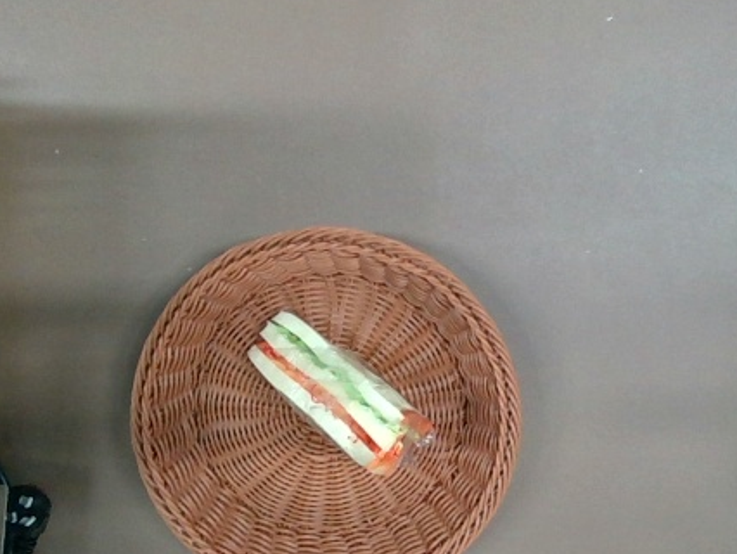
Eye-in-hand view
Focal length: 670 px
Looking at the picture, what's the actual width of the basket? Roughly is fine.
290 mm
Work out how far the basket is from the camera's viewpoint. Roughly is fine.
The basket sits about 538 mm away.
